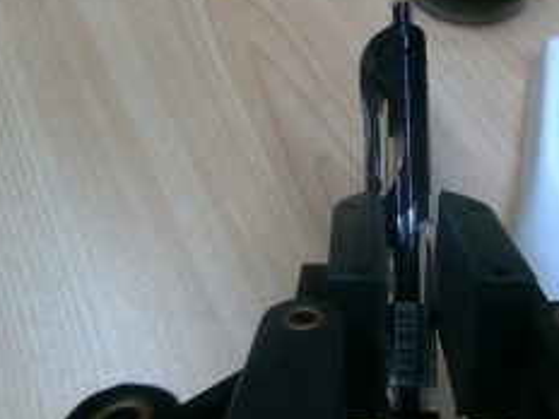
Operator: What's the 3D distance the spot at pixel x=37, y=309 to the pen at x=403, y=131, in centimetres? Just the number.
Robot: 10.8
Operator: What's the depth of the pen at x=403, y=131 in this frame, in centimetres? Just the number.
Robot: 11.2
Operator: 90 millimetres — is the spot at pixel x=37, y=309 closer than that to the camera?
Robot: no
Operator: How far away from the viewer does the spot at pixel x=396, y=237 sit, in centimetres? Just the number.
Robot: 10.3
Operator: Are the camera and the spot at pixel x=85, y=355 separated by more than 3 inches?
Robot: yes
